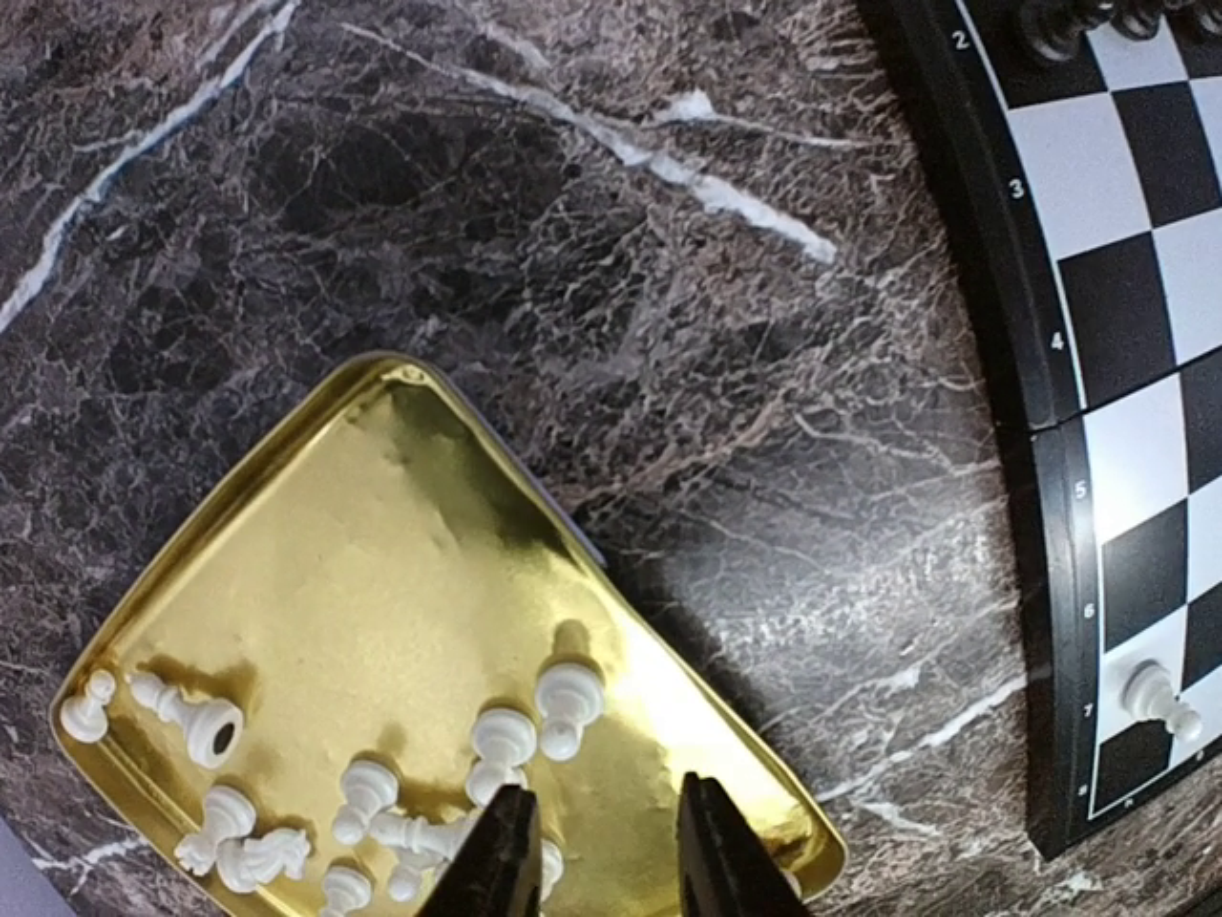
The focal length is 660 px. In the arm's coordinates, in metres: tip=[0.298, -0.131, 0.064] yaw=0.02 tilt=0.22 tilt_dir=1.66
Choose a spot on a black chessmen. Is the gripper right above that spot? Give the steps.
Black chessmen: at (1054, 27)
Going straight down, the gripper lands at: (611, 658)
Error right in the image ≈ 0.091 m
Error up in the image ≈ 0.135 m
Image right, in the arm's axes = (cos(yaw), sin(yaw)) = (cos(0.02), sin(0.02)) = (1.000, 0.020)
Image up, in the arm's axes = (-sin(yaw), cos(yaw)) = (-0.020, 1.000)
Move = error right * image right + error up * image up = 0.091 * (1.000, 0.020) + 0.135 * (-0.020, 1.000) = (0.088, 0.137) m
New position = tip + move = (0.298, -0.131) + (0.088, 0.137) = (0.386, 0.006) m
Length of the move = sqrt(0.088^2 + 0.137^2) = 0.163 m
Lined up (within 0.02 m)? 0.163 >= 0.02, so no
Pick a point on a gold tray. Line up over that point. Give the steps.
Gold tray: at (375, 581)
Going straight down, the gripper lands at: (611, 658)
Error right in the image ≈ -0.053 m
Error up in the image ≈ 0.018 m
Image right, in the arm's axes = (cos(yaw), sin(yaw)) = (cos(0.02), sin(0.02)) = (1.000, 0.020)
Image up, in the arm's axes = (-sin(yaw), cos(yaw)) = (-0.020, 1.000)
Move = error right * image right + error up * image up = -0.053 * (1.000, 0.020) + 0.018 * (-0.020, 1.000) = (-0.053, 0.017) m
New position = tip + move = (0.298, -0.131) + (-0.053, 0.017) = (0.245, -0.114) m
Length of the move = sqrt((-0.053)^2 + 0.017^2) = 0.056 m
Lined up already (within 0.02 m)? 0.056 >= 0.02, so no
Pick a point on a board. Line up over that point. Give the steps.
Board: at (1075, 170)
Going straight down, the gripper lands at: (611, 658)
Error right in the image ≈ 0.098 m
Error up in the image ≈ 0.107 m
Image right, in the arm's axes = (cos(yaw), sin(yaw)) = (cos(0.02), sin(0.02)) = (1.000, 0.020)
Image up, in the arm's axes = (-sin(yaw), cos(yaw)) = (-0.020, 1.000)
Move = error right * image right + error up * image up = 0.098 * (1.000, 0.020) + 0.107 * (-0.020, 1.000) = (0.096, 0.109) m
New position = tip + move = (0.298, -0.131) + (0.096, 0.109) = (0.394, -0.022) m
Length of the move = sqrt(0.096^2 + 0.109^2) = 0.145 m
Lined up already (within 0.02 m)? 0.145 >= 0.02, so no
